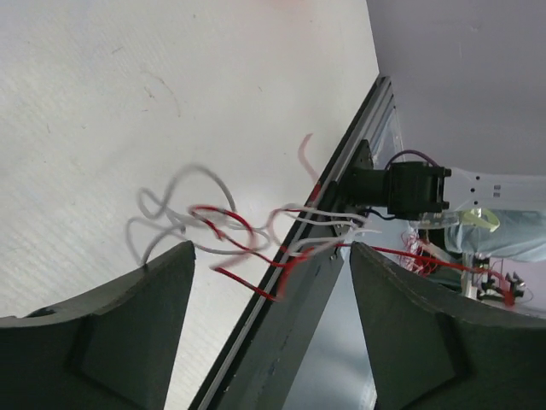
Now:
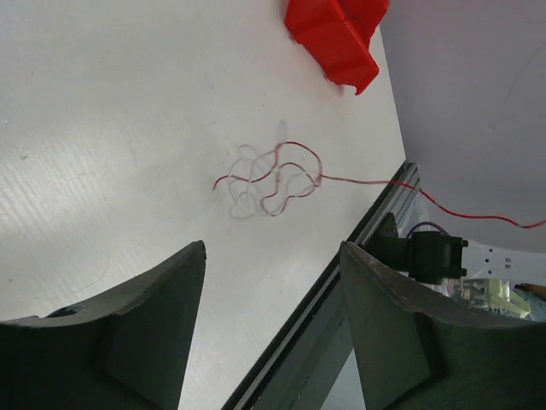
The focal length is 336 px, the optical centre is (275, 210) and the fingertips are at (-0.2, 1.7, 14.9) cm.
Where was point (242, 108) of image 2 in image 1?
[164, 21]
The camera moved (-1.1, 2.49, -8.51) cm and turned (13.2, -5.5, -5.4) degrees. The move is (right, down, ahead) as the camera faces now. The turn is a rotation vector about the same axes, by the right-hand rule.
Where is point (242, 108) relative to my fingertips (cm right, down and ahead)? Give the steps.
Match in image 1: (164, 21)
Lens distortion: small, but the point shifts too little to triangulate reliably
Depth by eye ≈ 37.9 cm
Right of the camera = (x - centre x) · depth / focal length = (242 - 275) · 37.9 / 336 = -3.7 cm
Down from the camera = (y - centre y) · depth / focal length = (108 - 210) · 37.9 / 336 = -11.5 cm
From the fingertips = (right, down, depth) - fingertips = (-3.7, -11.5, 37.9) - (-0.2, 1.7, 14.9) = (-3.5, -13.2, 23.0) cm
Between the fingers? no
